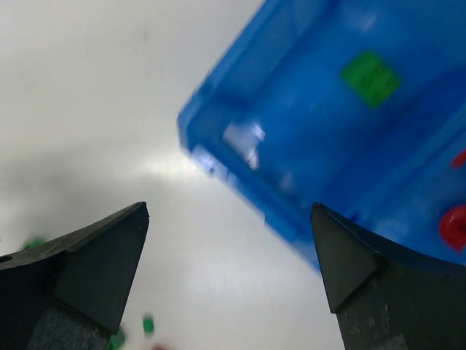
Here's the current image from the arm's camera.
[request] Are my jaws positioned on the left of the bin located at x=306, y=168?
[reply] yes
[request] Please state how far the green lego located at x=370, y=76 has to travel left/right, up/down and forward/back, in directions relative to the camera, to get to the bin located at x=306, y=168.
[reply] left by 2.0 inches; down by 3.3 inches; forward by 1.8 inches
